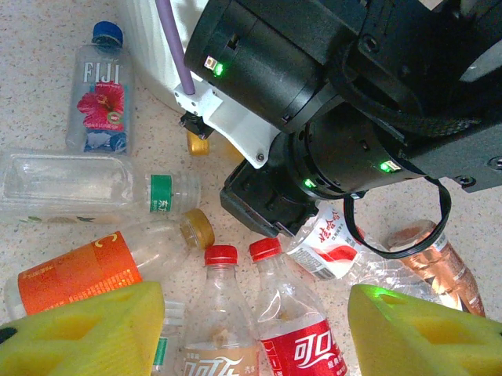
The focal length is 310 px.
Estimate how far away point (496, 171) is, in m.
0.097
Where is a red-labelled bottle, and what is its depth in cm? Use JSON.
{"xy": [296, 338], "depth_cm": 24.9}
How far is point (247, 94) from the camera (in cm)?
13.2
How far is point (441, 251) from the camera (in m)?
0.307
